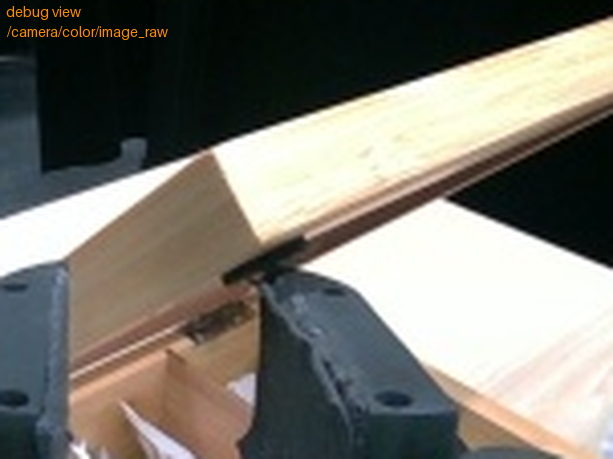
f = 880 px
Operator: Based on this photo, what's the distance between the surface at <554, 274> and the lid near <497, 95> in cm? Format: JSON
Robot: {"answer_cm": 50.8}
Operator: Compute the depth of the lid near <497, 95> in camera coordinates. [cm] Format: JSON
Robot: {"answer_cm": 13.4}
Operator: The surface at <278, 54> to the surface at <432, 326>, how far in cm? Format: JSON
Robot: {"answer_cm": 106.6}
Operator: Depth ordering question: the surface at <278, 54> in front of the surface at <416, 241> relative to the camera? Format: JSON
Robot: {"answer": false}
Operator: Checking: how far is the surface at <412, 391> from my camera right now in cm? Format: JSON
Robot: {"answer_cm": 8.0}
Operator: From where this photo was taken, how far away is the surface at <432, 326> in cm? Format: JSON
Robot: {"answer_cm": 54.1}
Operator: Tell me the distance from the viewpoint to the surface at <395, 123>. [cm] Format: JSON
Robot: {"answer_cm": 10.7}
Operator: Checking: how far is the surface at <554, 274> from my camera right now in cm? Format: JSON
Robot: {"answer_cm": 62.3}
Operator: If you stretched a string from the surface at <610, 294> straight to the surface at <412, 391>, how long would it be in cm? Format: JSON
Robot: {"answer_cm": 55.7}
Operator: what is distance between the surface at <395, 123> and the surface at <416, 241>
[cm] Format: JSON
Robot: {"answer_cm": 52.9}
